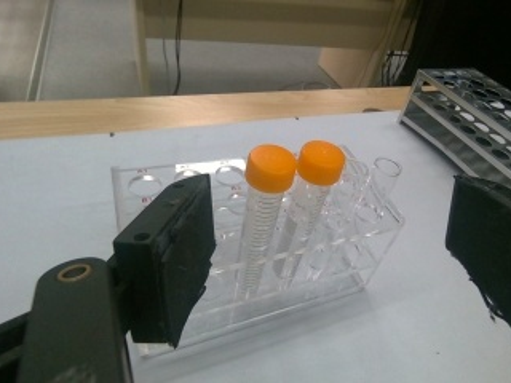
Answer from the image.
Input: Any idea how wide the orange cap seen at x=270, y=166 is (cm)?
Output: 2.0 cm
